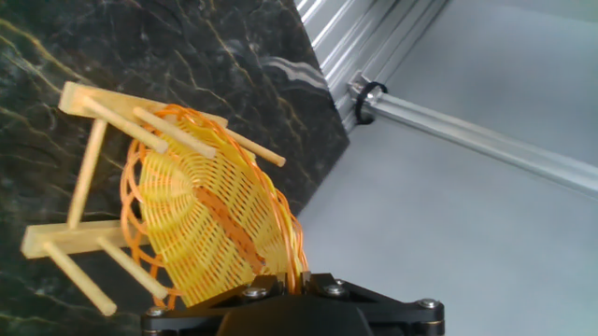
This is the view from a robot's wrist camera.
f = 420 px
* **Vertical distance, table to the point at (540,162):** 27.8 cm
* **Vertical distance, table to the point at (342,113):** 0.0 cm
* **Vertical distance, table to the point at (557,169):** 29.7 cm
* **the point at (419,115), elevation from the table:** 11.5 cm
